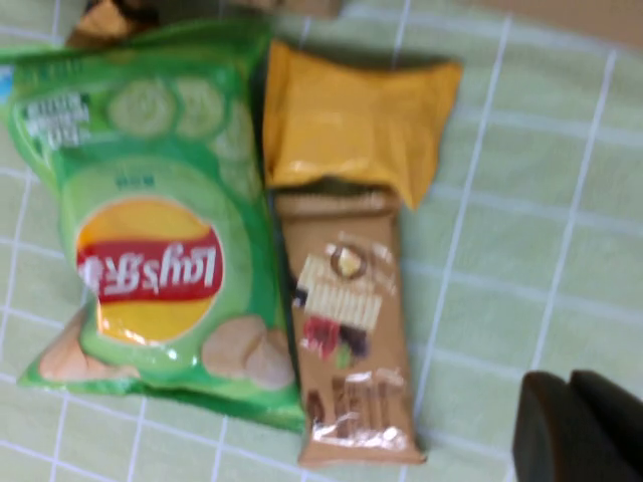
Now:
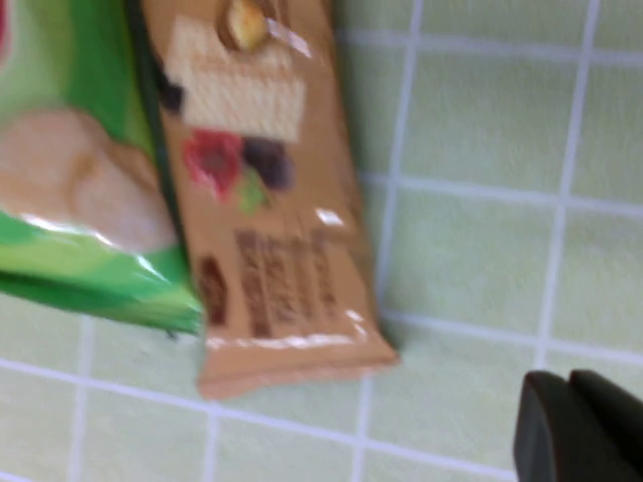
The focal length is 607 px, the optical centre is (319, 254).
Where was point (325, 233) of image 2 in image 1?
[385, 387]
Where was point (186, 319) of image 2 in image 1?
[296, 423]
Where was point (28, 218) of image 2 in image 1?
[223, 373]
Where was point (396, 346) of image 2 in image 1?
[423, 451]
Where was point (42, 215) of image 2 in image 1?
[230, 371]
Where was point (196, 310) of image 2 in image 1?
[303, 419]
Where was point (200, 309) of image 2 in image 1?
[305, 419]
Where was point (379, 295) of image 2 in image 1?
[414, 419]
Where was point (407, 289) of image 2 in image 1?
[432, 418]
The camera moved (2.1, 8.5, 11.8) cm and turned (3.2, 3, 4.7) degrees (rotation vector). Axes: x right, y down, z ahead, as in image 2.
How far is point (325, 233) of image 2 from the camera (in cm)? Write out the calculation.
In image 1: (385, 387)
Lens distortion: small
With the camera's turn undone = (385, 387) rotated by (-3.2, -3, -4.7) degrees = (366, 418)
Disparity in y = 418 - 233 = 185 px
Pixels from centre = 418 - 254 = 164 px
Depth = (focal length * move down - pixels from centre * move ahead) / disparity = (607 * 8.5 - 164 * 11.8) / 185 = (5159.5 - 1935.2) / 185 = 3224.3 / 185 = 17.4 cm
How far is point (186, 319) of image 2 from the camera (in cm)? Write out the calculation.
In image 1: (296, 423)
Lens distortion: small
With the camera's turn undone = (296, 423) rotated by (-3.2, -3, -4.7) degrees = (279, 463)
Disparity in y = 463 - 319 = 144 px
Pixels from centre = 463 - 254 = 209 px
Depth = (focal length * move down - pixels from centre * move ahead) / disparity = (607 * 8.5 - 209 * 11.8) / 144 = (5159.5 - 2466.2) / 144 = 2693.3 / 144 = 18.7 cm
